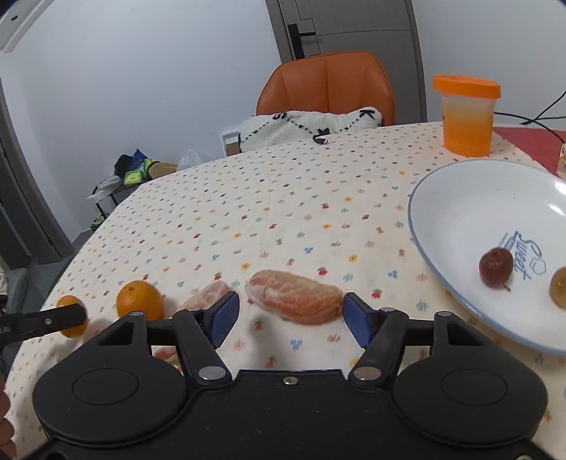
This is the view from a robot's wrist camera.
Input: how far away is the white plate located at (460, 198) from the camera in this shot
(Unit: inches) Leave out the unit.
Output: 8
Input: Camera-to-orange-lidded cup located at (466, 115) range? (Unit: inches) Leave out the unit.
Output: 10
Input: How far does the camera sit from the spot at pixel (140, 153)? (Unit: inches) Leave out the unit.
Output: 63
